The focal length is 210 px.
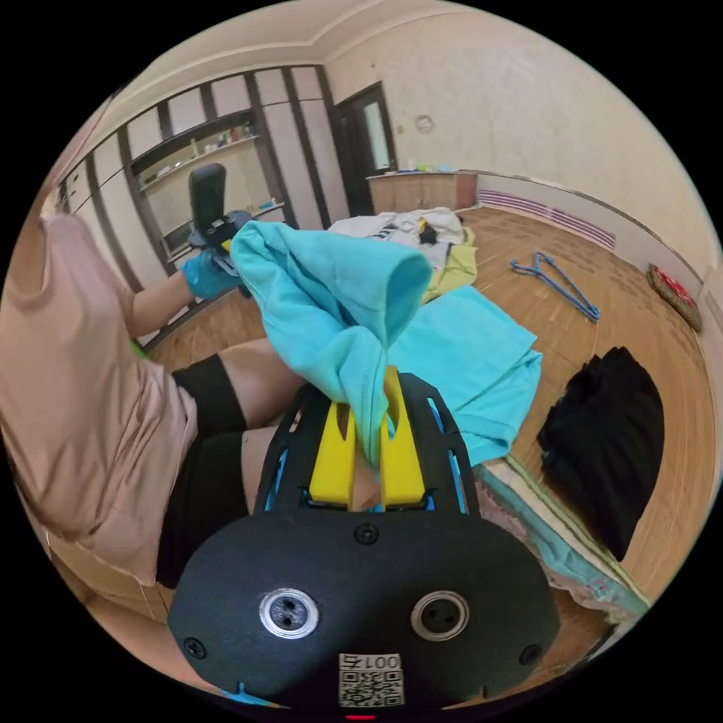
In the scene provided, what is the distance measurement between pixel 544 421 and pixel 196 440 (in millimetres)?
543

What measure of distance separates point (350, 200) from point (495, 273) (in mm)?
2967

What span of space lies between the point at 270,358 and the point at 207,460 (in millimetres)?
229

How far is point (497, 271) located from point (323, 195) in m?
2.886

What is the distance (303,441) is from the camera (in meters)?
0.074

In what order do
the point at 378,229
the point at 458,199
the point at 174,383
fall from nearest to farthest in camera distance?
the point at 174,383 → the point at 378,229 → the point at 458,199

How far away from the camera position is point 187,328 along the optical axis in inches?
81.99

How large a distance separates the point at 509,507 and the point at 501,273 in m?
0.642

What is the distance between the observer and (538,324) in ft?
1.279

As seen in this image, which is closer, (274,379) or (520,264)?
(274,379)

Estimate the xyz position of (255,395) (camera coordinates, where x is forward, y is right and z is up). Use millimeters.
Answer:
(369, -205, -54)

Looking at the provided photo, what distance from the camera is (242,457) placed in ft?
0.806

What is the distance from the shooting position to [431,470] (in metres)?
0.065

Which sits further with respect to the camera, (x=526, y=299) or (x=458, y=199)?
(x=458, y=199)

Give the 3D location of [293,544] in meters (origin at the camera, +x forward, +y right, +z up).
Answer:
(0.041, -0.018, -0.045)

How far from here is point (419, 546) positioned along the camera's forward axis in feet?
0.132

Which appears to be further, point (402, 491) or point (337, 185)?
point (337, 185)

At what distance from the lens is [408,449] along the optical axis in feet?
0.236

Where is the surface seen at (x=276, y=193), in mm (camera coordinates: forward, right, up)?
(2107, -1149, 2295)

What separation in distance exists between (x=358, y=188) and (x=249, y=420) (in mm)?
3210

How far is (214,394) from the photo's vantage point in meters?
0.325

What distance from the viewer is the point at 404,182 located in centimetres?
153.2

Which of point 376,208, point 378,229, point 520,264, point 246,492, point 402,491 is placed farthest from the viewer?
point 376,208
